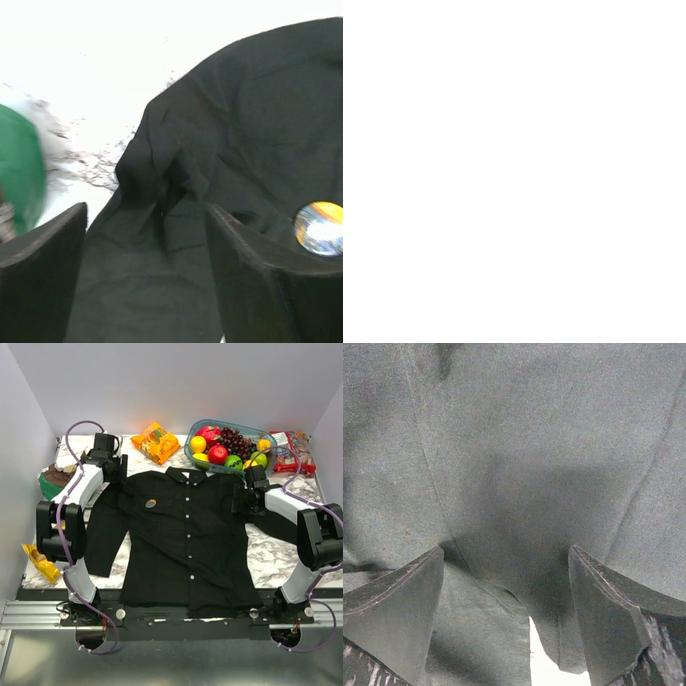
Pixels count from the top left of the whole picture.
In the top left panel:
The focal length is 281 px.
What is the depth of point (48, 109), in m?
0.236
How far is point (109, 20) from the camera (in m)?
0.219
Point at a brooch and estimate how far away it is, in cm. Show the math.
Pixel: (326, 228)
Edges: (325, 201), (325, 256)
Apparent size = 256 − 201 = 55 px
Real size ≈ 4.8 cm
Depth = focal length × real size ÷ apparent size = 281 × 4.8 ÷ 55 = 24.5 cm
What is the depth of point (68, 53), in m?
0.226
